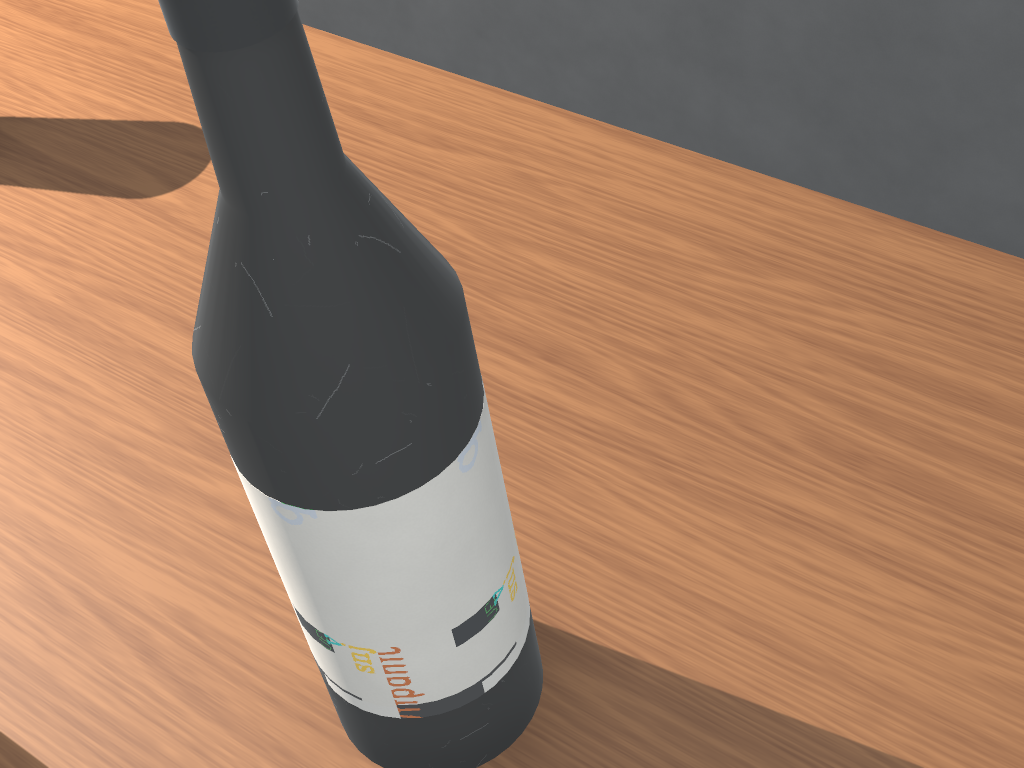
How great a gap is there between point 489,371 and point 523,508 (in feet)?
0.26

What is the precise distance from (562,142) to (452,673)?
1.151ft

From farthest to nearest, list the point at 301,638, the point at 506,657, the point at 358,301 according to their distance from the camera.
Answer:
the point at 301,638 > the point at 506,657 > the point at 358,301

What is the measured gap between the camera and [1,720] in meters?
0.56

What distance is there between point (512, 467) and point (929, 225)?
0.49m

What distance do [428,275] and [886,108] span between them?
0.63 metres

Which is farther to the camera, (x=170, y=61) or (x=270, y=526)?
(x=170, y=61)

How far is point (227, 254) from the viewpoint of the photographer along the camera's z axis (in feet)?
1.22

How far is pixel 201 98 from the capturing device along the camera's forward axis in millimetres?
342

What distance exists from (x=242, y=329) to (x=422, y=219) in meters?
0.35

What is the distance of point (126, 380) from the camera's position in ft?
2.21

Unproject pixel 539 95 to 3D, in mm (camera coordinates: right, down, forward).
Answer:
(21, -220, 1141)

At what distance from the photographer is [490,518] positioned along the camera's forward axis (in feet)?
1.47

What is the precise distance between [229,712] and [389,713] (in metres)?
0.09

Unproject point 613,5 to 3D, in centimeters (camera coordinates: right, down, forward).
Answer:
(7.0, -26.1, 103.2)

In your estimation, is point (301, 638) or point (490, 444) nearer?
point (490, 444)

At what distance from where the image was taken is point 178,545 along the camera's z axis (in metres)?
0.60

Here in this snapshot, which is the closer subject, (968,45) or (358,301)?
(358,301)

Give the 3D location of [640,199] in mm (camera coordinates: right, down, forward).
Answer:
(61, -88, 712)

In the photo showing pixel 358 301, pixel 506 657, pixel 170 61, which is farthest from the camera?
pixel 170 61

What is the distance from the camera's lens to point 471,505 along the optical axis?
43.4cm

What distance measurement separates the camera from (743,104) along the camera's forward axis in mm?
1020

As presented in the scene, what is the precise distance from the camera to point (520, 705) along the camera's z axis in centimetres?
51.5
